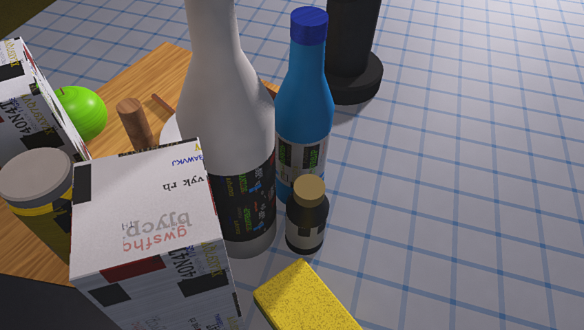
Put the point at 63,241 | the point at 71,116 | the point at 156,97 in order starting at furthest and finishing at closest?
1. the point at 156,97
2. the point at 71,116
3. the point at 63,241

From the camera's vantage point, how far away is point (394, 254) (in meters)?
0.421

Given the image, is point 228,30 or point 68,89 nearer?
point 228,30

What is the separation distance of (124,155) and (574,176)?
543 millimetres

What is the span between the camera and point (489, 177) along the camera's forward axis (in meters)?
0.493

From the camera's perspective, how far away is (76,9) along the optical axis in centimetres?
73.0

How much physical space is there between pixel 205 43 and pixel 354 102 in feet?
1.203

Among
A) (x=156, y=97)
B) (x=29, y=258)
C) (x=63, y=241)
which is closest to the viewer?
(x=63, y=241)

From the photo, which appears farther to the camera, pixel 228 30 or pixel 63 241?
pixel 63 241

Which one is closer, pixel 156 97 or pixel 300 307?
pixel 300 307

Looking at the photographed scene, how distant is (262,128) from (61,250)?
242mm

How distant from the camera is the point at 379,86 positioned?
0.591 metres

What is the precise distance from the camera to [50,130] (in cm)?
34.8

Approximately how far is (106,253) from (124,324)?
7.4 cm

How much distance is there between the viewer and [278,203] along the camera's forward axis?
0.460m

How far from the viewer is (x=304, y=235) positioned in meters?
0.383

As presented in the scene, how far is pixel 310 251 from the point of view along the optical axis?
414 millimetres

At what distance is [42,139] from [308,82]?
25.0 centimetres

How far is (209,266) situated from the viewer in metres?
0.213

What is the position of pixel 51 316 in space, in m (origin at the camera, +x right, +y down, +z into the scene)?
(-0.228, 0.144, 0.359)

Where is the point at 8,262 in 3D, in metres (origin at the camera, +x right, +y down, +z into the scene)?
(-0.302, 0.104, 0.404)

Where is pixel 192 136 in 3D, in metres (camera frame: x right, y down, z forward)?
(-0.071, -0.020, 0.271)

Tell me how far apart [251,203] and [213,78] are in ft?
0.419
